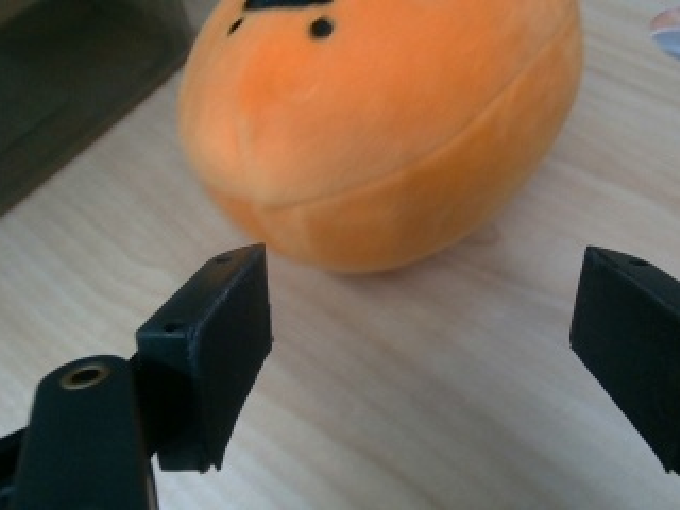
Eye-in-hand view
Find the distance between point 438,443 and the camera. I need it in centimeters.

15.1 cm

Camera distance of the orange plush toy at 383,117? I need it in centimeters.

12.1 cm

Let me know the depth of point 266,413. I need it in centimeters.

16.3 cm

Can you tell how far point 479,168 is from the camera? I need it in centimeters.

13.1 cm

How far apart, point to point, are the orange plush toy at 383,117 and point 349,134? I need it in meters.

0.010 m

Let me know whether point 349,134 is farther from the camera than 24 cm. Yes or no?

no

